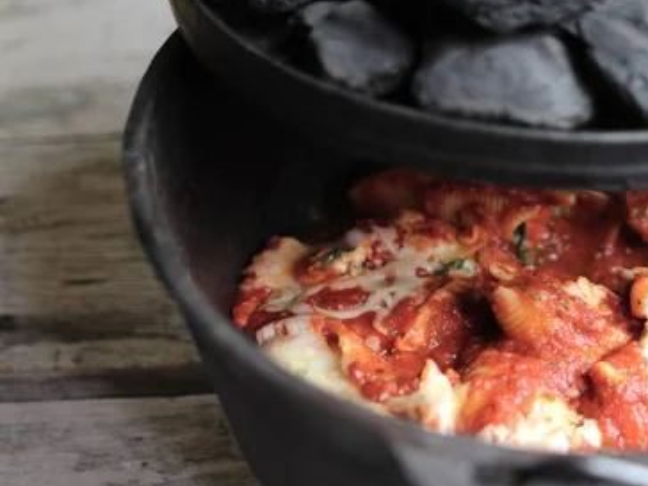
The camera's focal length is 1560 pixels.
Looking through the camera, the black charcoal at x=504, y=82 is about 0.44 m away.
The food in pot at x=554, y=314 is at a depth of 0.56 m.
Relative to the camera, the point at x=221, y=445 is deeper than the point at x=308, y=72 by 0.15 m.
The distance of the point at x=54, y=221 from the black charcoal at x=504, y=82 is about 0.33 m.
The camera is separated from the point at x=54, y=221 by 0.70 m.
